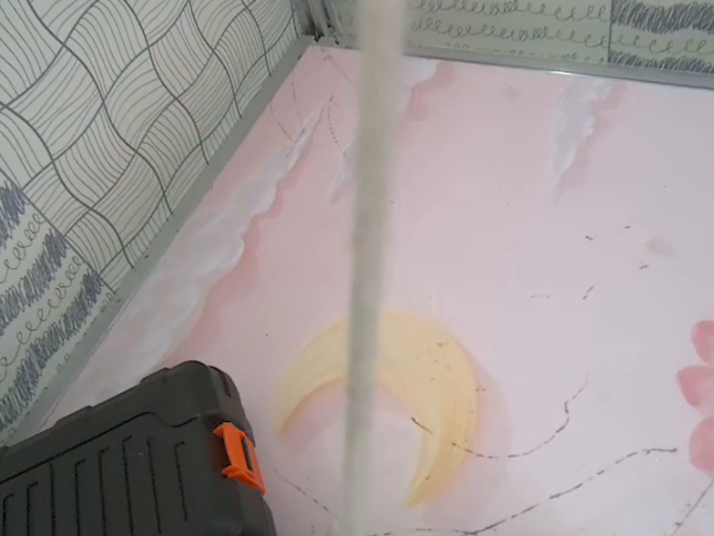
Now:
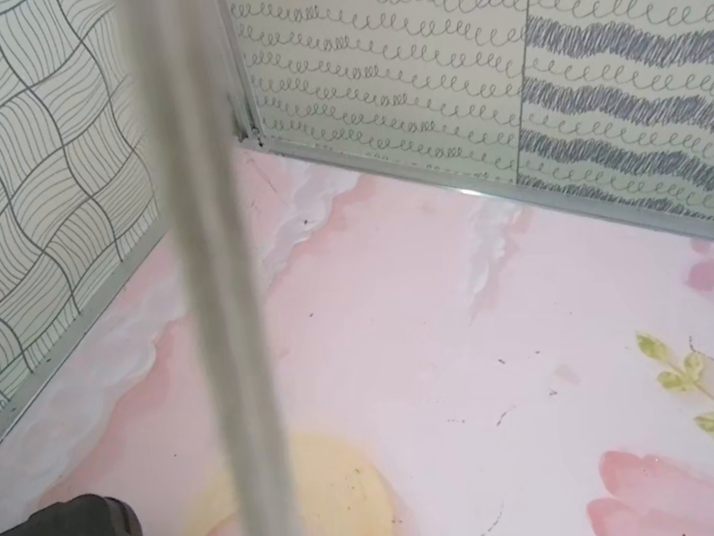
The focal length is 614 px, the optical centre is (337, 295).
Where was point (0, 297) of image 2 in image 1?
[101, 195]
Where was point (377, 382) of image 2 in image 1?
[459, 262]
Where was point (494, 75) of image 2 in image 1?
out of view
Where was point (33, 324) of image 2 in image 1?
[131, 222]
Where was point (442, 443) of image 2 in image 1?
[525, 318]
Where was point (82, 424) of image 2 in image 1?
[180, 310]
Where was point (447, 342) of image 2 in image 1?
[531, 221]
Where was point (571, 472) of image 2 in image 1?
[661, 342]
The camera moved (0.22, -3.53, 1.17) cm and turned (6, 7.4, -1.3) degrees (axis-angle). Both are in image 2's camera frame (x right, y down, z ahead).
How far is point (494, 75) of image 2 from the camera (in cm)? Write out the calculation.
Same point in image 1: out of view, so can't triangulate
Depth ~ 58.6 cm
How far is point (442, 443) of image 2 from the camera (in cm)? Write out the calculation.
Same point in image 1: (525, 318)
Lens distortion: small, but non-square pixels can throw off triangulation
Depth ~ 45.0 cm
